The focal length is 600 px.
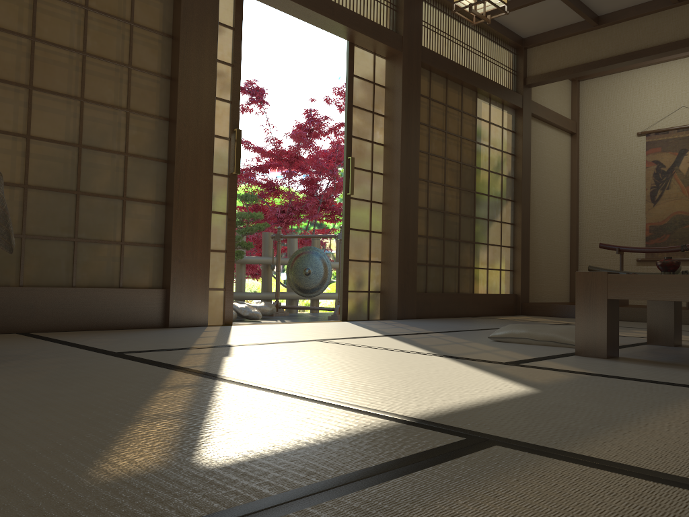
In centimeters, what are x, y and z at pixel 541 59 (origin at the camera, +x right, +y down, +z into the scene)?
(211, -213, 638)

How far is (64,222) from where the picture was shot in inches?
122

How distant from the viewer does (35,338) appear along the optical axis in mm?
2627

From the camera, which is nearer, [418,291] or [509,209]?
[418,291]

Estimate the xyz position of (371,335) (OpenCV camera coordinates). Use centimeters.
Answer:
(15, 42, 323)

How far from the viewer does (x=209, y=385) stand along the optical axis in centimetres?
155

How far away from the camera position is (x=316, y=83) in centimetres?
1178

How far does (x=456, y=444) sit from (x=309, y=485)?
328mm

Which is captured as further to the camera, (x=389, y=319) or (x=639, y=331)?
(x=389, y=319)

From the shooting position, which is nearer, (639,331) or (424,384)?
(424,384)

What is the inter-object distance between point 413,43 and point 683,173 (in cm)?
360

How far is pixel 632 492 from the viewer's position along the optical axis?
2.63 feet

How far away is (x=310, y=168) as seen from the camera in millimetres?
9881

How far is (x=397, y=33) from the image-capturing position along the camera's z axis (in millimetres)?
5027

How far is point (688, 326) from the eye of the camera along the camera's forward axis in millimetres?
5001

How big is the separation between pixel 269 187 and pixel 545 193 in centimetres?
421

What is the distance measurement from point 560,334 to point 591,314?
45cm

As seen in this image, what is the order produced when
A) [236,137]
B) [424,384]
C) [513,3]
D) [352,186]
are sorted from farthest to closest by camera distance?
[513,3] > [352,186] > [236,137] > [424,384]

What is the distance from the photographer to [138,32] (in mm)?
3414

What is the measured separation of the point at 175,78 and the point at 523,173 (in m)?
4.11

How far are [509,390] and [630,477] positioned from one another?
73 cm

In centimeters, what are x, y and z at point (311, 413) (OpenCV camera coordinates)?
(-7, 32, 124)

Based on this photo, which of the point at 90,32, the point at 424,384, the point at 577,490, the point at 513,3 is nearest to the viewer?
the point at 577,490
